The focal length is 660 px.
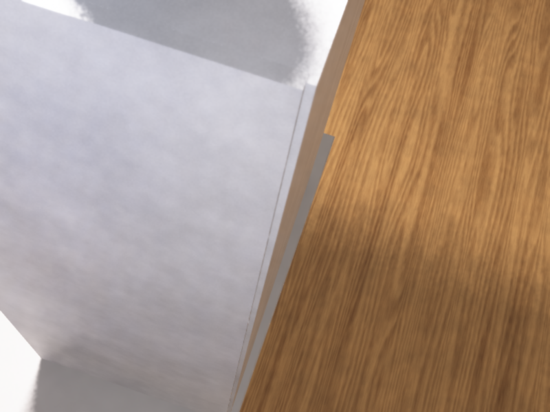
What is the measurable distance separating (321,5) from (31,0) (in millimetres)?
95

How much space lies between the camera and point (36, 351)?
29.96 inches

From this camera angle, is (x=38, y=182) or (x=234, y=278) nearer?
(x=38, y=182)

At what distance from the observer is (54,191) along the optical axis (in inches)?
13.30

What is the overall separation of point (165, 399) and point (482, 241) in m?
1.235

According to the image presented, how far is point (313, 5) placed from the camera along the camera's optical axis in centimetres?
22.4

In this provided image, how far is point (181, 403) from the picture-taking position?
0.764 metres

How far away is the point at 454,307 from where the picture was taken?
1694mm

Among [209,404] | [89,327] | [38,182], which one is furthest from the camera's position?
[209,404]

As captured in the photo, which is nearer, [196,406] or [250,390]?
[196,406]

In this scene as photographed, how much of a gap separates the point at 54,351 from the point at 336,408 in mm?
960

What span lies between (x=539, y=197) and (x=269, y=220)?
1.752m

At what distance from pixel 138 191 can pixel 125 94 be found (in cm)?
7.6

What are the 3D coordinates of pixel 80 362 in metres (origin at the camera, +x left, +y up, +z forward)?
(0.218, -0.175, 0.736)

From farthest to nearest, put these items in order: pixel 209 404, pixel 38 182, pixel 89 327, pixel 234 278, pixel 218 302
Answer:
1. pixel 209 404
2. pixel 89 327
3. pixel 218 302
4. pixel 234 278
5. pixel 38 182

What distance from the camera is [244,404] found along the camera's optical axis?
1529 millimetres

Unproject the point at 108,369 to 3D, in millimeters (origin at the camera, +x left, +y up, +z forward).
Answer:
(183, -180, 723)

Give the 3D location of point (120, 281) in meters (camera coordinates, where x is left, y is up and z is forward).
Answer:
(0.102, -0.050, 0.434)

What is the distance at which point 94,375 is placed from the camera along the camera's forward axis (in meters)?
0.782

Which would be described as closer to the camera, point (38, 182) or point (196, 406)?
point (38, 182)

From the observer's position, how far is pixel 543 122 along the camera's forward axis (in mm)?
1996

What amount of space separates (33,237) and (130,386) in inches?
16.15

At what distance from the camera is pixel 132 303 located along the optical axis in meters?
0.470
